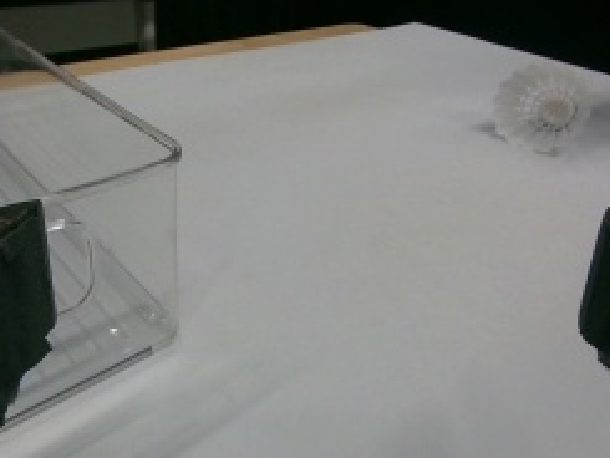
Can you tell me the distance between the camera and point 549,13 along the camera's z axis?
34.43 inches

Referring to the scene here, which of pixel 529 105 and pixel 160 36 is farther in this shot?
pixel 160 36

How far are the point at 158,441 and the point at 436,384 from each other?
0.10 meters

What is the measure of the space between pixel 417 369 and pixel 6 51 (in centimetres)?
23.9

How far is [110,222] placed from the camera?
0.519 feet

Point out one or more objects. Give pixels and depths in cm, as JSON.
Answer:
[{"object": "shuttlecock", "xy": [544, 108], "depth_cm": 40.6}]

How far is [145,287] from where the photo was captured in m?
0.18

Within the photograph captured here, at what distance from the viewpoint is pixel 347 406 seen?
0.19 metres

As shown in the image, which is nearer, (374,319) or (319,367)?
(319,367)

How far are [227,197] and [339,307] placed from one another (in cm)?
9.9

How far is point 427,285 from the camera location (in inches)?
10.00

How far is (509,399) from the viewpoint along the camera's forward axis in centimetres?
20.3

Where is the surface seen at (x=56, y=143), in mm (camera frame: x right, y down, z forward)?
(-114, -39, 238)

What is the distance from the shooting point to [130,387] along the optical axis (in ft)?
0.61

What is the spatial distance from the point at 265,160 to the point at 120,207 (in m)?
0.19

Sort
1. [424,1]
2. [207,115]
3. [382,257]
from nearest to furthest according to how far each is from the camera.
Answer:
[382,257] → [207,115] → [424,1]

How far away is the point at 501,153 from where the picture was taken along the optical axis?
39.1cm

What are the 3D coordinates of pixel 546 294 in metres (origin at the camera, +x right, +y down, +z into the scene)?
(0.111, 0.030, 0.259)
